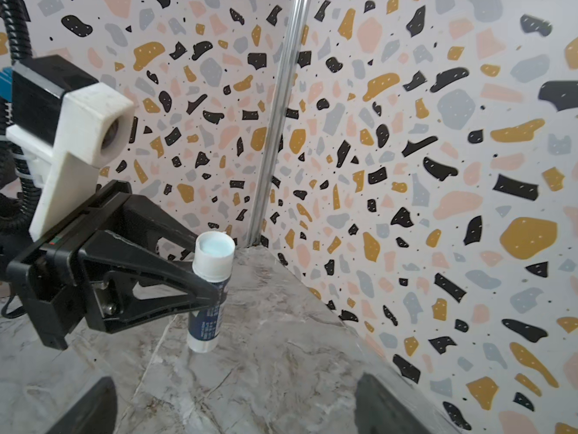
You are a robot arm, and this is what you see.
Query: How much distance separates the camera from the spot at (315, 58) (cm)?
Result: It's 74.8 cm away.
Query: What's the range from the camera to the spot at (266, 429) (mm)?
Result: I'd estimate 452 mm.
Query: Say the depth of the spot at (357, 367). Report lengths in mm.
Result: Depth: 618 mm.
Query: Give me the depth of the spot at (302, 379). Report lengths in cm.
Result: It's 55.1 cm away.
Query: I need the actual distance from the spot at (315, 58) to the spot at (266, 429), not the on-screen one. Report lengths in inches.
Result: Best guess: 29.2 in.
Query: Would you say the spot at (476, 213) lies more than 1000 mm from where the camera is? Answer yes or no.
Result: no
